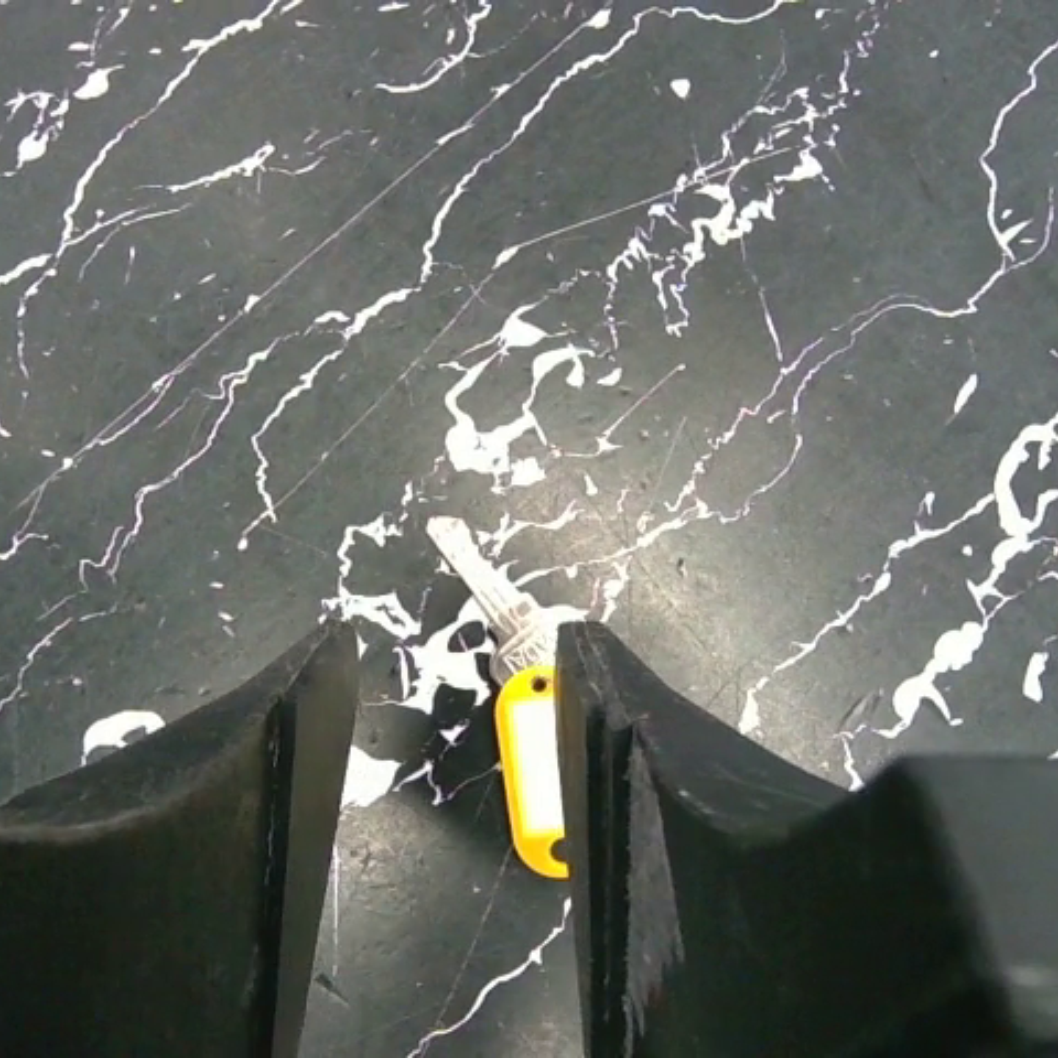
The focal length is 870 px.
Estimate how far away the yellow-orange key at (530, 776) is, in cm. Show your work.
Actual span ≈ 4.5 cm
Endpoints: (523, 671), (537, 871)
Apparent span = √((537 - 523)² + (871 - 671)²) = 200 px
Depth = focal length · actual span / apparent span = 870 · 4.5 / 200 = 19.6 cm
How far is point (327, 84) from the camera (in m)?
0.21
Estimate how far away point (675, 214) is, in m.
0.21
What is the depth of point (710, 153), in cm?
21.2
